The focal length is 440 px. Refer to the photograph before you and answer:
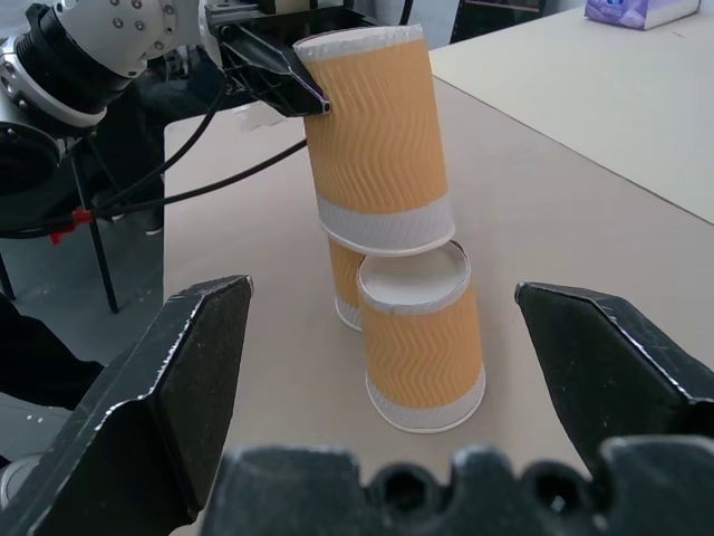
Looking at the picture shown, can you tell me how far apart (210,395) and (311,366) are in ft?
0.69

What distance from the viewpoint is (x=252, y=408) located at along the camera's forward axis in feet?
0.86

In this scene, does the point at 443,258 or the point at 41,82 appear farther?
the point at 41,82

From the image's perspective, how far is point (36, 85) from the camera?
276 mm

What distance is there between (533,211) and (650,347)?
0.33 m

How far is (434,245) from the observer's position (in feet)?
0.67

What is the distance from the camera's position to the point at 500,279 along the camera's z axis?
310 mm

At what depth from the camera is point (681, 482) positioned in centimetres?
4.8

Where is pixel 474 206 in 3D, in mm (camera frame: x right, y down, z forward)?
(112, -52, 386)

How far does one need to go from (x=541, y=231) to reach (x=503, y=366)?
138 millimetres

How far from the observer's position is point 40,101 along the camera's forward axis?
0.28m

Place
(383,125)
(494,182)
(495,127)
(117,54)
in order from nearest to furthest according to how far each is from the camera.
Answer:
1. (383,125)
2. (117,54)
3. (494,182)
4. (495,127)

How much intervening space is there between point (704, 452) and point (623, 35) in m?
0.82

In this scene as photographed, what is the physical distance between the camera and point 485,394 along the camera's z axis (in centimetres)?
24.4

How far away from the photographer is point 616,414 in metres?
0.07

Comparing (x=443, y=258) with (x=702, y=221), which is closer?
(x=443, y=258)

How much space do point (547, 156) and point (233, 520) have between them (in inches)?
18.05

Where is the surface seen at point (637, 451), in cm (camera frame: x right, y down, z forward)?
(3.4, 2.2, 5.1)

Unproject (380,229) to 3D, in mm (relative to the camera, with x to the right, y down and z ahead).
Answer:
(16, -17, 202)

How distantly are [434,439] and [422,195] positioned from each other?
0.13m

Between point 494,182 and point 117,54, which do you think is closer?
point 117,54

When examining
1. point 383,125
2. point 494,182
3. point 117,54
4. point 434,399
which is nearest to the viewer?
point 383,125

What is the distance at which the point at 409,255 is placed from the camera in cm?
20.3
